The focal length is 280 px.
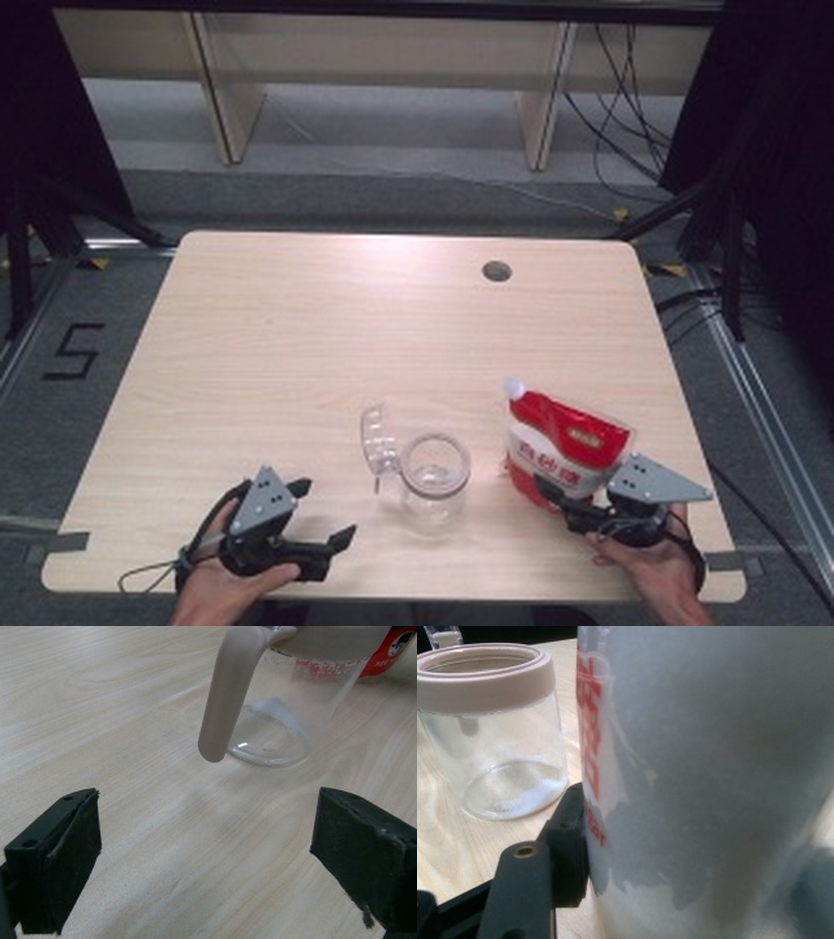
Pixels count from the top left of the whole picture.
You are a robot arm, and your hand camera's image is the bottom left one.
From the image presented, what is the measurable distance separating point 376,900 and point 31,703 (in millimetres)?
231

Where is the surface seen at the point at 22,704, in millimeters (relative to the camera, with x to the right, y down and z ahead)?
(-137, -57, 197)

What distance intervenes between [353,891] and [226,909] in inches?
2.62

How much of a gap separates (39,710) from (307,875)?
0.674 feet

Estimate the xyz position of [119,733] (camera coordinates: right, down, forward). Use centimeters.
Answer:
(-6.3, -3.4, 19.3)

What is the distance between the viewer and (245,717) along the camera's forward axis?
174 mm

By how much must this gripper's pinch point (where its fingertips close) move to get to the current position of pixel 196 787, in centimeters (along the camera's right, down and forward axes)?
(-0.8, -0.5, 6.0)

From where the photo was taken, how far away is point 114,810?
154 mm

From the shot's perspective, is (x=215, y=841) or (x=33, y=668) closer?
(x=215, y=841)

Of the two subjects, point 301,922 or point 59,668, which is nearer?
point 301,922

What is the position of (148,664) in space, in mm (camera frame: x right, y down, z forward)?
(-56, -109, 258)

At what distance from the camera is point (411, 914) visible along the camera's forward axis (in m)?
0.066

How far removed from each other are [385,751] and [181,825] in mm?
173

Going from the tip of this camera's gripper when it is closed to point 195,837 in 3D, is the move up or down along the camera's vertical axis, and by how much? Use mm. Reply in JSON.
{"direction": "down", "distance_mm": 22}

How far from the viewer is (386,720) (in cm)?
25.6

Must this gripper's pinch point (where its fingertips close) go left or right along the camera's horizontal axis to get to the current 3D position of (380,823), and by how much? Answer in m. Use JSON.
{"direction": "right", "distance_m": 0.042}

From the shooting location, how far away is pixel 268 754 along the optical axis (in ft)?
0.622

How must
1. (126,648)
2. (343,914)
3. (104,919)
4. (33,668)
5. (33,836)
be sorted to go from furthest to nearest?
(126,648)
(33,668)
(343,914)
(104,919)
(33,836)

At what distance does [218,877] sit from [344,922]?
2.42 inches

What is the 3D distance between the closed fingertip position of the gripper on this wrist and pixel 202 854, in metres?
0.044

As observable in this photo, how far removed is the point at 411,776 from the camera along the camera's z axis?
213 millimetres

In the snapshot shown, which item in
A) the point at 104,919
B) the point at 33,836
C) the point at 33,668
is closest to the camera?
the point at 33,836

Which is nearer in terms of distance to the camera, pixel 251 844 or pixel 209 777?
pixel 251 844

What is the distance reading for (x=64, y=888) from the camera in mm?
68

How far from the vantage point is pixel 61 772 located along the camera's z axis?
164 millimetres

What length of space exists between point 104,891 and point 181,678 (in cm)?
19.1

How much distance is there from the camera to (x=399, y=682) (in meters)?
0.307
